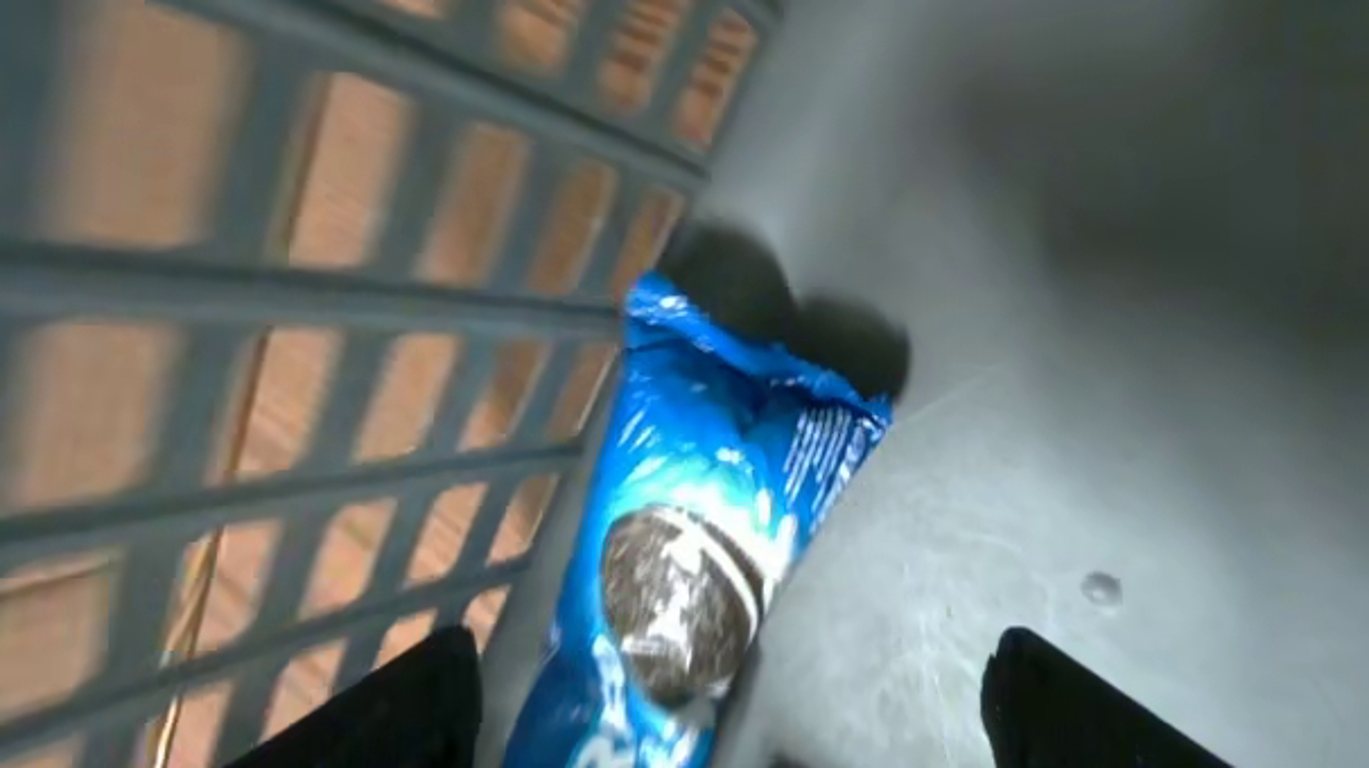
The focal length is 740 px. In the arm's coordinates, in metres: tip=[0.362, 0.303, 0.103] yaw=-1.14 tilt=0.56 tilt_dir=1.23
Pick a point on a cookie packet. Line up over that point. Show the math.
Cookie packet: pixel (676, 563)
Going straight down, the gripper lands at: (865, 531)
Offset right in the image ≈ -0.034 m
Offset up in the image ≈ -0.005 m
Image right, in the arm's axes = (cos(yaw), sin(yaw)) = (cos(-1.14), sin(-1.14)) = (0.418, -0.909)
Image up, in the arm's axes = (-sin(yaw), cos(yaw)) = (0.909, 0.418)
Move = offset right * image right + offset up * image up = -0.034 * (0.418, -0.909) + (-0.005) * (0.909, 0.418) = (-0.019, 0.029) m
Goal = tip + move = (0.362, 0.303) + (-0.019, 0.029) = (0.343, 0.332) m
Distance to move = sqrt((-0.019)^2 + 0.029^2) = 0.035 m
Already lined up (within 0.02 m)? 0.035 >= 0.02, so no
